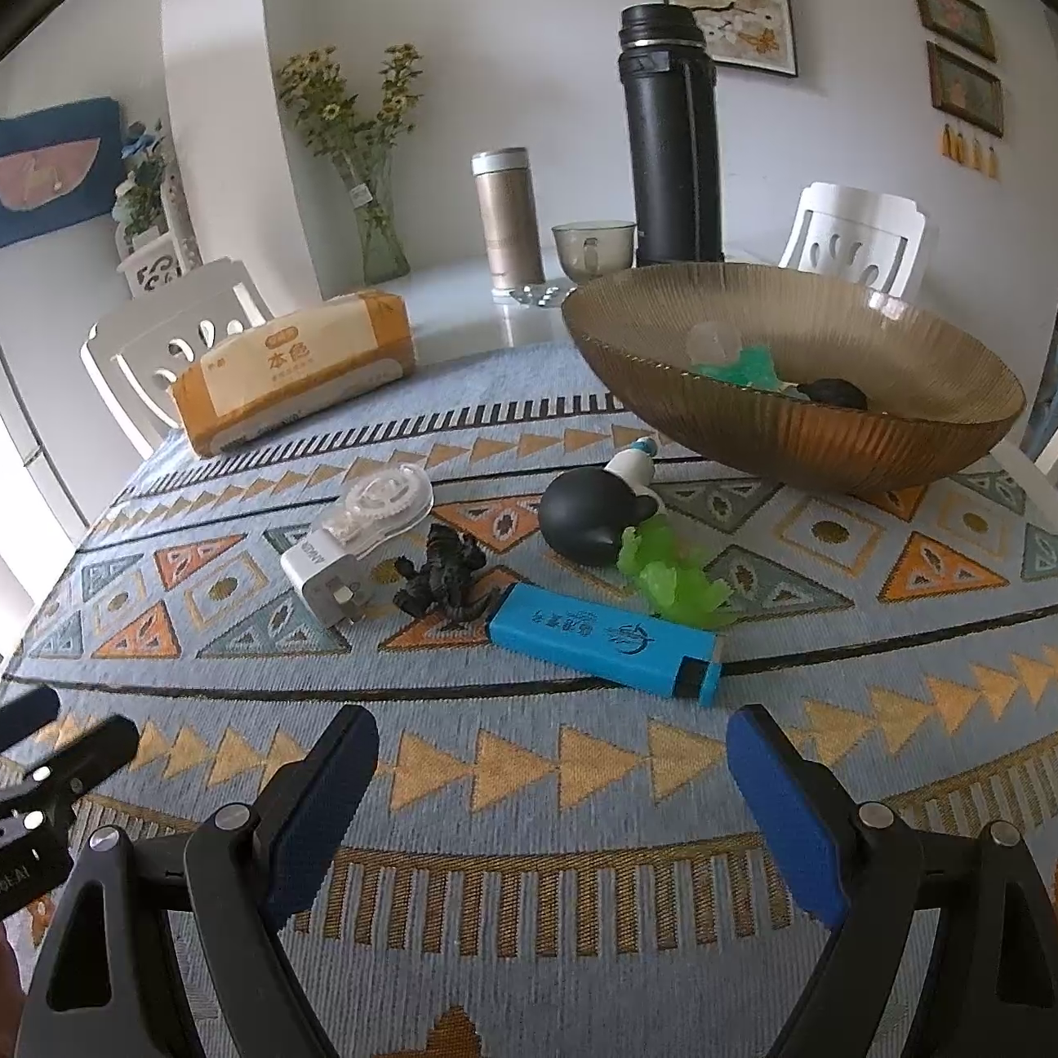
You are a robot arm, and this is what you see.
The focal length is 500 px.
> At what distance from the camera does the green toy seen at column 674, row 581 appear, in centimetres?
16.4 cm
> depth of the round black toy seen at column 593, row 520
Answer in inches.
7.1 in
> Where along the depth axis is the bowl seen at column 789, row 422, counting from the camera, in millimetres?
153 mm
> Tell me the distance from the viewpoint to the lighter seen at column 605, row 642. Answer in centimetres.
15.9 cm
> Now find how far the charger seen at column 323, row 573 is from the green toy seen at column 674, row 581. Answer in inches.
5.0 in
